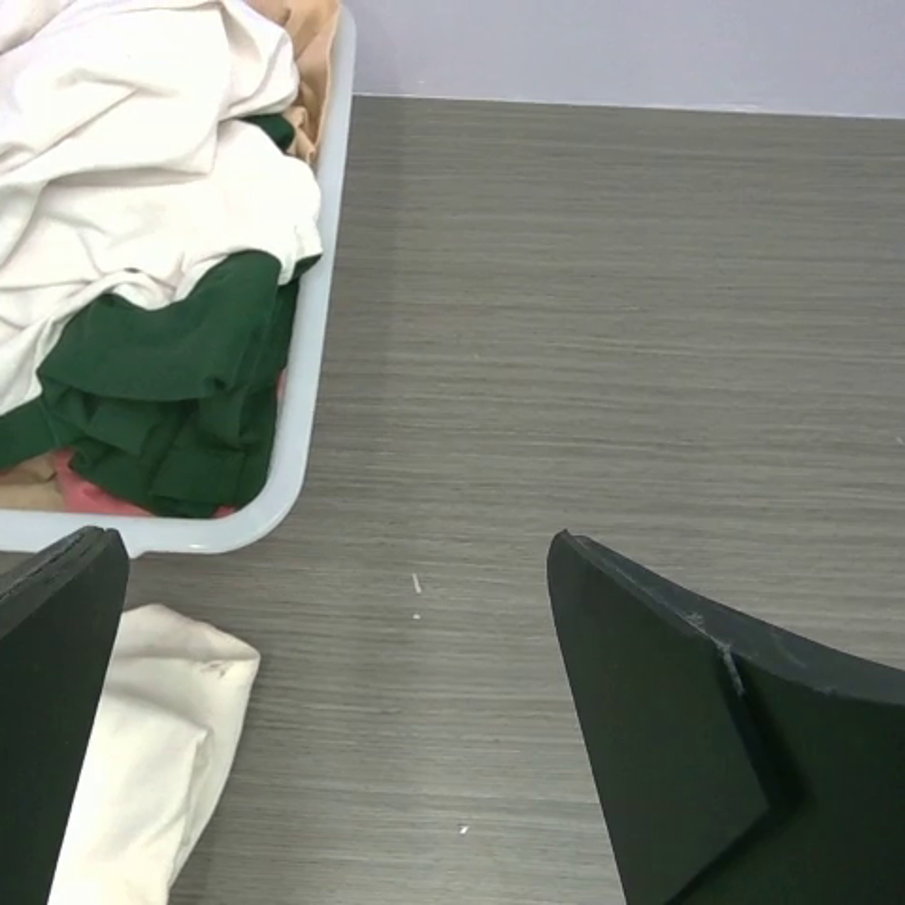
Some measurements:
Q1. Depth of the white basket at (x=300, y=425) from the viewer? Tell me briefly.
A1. The z-distance from the camera to the white basket at (x=300, y=425) is 0.316 m.

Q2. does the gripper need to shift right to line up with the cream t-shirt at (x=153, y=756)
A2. no

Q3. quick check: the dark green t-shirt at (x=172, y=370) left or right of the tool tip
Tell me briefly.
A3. Measured against the claw, the dark green t-shirt at (x=172, y=370) lies left.

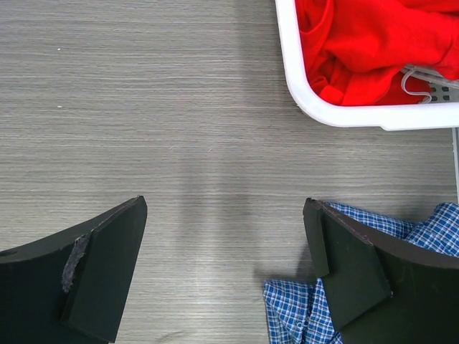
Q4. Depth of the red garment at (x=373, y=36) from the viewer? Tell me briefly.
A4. The z-distance from the camera to the red garment at (x=373, y=36) is 0.194 m.

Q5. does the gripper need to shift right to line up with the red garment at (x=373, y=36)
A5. yes

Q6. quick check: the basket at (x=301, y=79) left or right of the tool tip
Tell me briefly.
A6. Measured against the claw, the basket at (x=301, y=79) lies right.

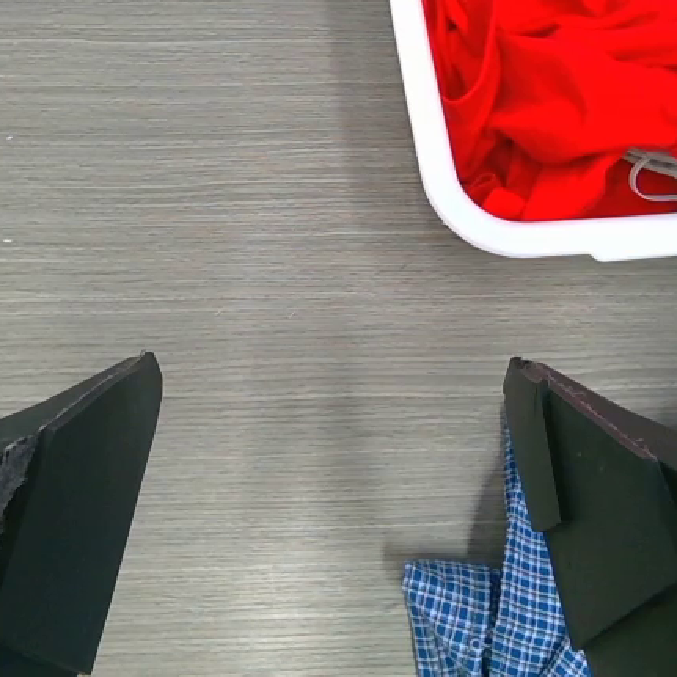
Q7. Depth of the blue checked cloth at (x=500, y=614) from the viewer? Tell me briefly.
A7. The z-distance from the camera to the blue checked cloth at (x=500, y=614) is 0.258 m.

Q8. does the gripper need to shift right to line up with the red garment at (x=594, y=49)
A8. yes

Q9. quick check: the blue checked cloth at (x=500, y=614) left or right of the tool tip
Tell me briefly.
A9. Measured against the claw, the blue checked cloth at (x=500, y=614) lies right.

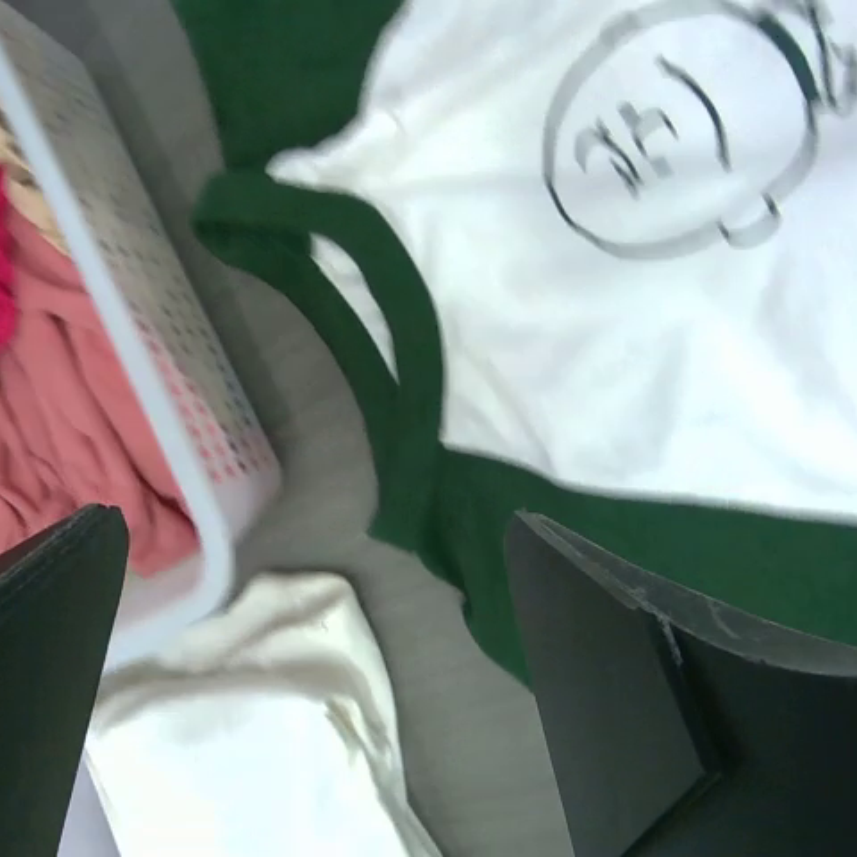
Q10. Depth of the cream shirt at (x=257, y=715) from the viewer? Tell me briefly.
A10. The z-distance from the camera to the cream shirt at (x=257, y=715) is 0.367 m.

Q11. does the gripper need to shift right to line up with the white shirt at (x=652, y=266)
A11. yes

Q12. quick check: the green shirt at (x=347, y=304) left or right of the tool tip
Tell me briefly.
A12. Measured against the claw, the green shirt at (x=347, y=304) lies right.

